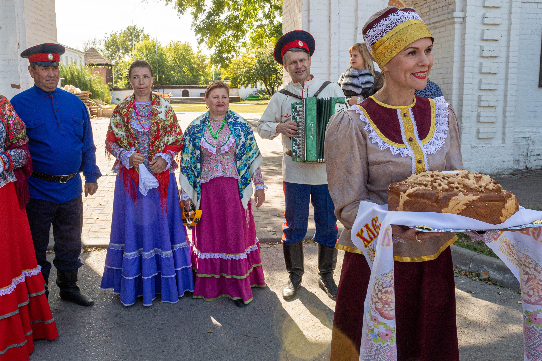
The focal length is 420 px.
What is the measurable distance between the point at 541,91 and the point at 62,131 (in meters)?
10.3

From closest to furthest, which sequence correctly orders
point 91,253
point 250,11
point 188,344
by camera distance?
point 188,344 → point 91,253 → point 250,11

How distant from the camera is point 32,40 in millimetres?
7989

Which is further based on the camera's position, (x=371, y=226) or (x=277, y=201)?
(x=277, y=201)

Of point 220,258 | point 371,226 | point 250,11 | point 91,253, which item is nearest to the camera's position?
point 371,226

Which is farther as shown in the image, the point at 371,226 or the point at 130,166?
the point at 130,166

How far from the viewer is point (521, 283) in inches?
73.2

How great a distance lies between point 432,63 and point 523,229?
764mm

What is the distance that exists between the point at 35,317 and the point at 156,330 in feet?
3.14

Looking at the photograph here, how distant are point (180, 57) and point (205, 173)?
2825 inches

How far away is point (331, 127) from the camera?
2002 mm

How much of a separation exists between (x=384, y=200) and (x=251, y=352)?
6.09ft

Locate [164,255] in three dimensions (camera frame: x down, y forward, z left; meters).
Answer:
(0.70, 3.90, 1.00)

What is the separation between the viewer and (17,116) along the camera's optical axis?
10.3 feet

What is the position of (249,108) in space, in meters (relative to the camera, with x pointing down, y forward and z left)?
(-6.14, 35.38, 1.82)

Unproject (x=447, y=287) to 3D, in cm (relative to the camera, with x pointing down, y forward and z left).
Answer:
(48, 200, -78)

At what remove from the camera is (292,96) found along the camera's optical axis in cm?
404

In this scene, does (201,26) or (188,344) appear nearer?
(188,344)

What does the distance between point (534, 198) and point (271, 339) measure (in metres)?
5.98

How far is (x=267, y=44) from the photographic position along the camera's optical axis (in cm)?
2290

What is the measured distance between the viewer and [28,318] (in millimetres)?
3097

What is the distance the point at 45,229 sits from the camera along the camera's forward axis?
3709 millimetres

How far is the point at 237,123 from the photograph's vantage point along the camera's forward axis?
4014 mm
